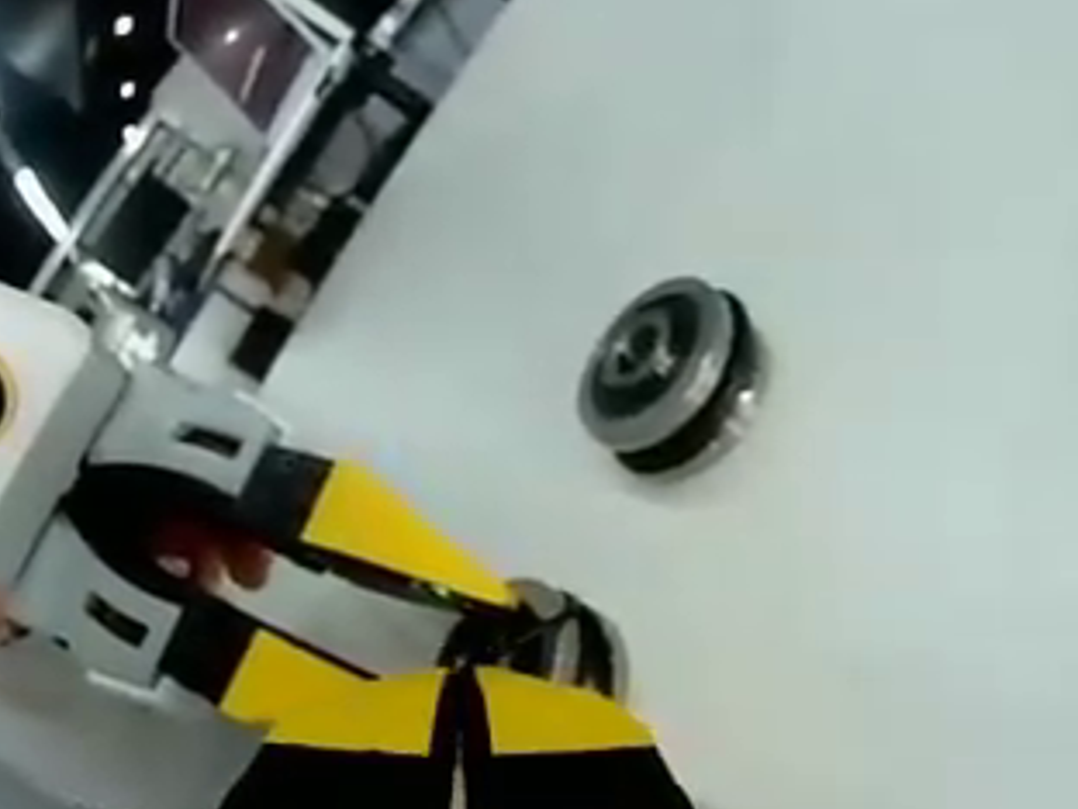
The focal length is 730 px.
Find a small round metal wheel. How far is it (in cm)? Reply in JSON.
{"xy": [668, 382], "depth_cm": 14.1}
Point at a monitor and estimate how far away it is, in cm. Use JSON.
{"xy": [229, 25], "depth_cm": 80.5}
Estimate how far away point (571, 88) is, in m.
0.383
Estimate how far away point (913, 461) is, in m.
0.103
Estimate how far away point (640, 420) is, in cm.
14.4
